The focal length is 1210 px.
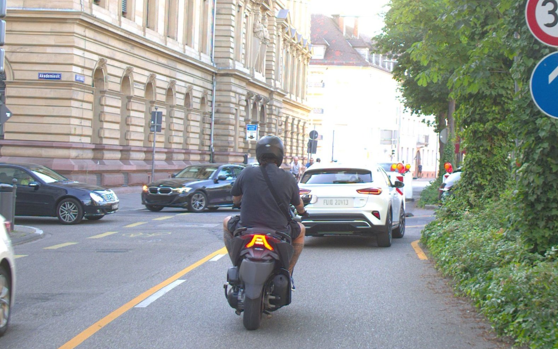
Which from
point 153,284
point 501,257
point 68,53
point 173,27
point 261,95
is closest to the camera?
point 501,257

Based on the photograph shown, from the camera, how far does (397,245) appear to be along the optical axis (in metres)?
20.7

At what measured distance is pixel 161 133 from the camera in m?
47.8

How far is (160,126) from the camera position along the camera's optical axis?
47.9 m

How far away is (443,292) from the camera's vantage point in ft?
45.8

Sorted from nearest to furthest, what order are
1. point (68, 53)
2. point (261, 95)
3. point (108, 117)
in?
point (68, 53)
point (108, 117)
point (261, 95)

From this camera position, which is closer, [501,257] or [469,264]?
[501,257]

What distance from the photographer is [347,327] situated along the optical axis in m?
10.8

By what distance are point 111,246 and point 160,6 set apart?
2749 centimetres

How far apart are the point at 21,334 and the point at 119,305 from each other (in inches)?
86.1

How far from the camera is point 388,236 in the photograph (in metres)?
20.7

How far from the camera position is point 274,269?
33.1 feet

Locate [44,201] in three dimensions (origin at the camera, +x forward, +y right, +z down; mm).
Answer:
(28345, -5486, 635)

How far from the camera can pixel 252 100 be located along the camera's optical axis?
201ft

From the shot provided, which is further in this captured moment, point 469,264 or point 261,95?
point 261,95

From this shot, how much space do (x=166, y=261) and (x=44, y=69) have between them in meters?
20.6

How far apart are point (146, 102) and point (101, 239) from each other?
21790mm

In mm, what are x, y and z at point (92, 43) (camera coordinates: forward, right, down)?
(37870, -5836, -4076)

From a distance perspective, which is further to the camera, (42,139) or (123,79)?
(123,79)

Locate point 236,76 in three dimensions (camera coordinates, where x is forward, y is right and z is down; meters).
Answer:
(59.11, -2.07, -4.72)

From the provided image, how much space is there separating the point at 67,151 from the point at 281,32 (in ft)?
109

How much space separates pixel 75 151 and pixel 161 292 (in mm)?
24278

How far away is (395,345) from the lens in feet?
32.6
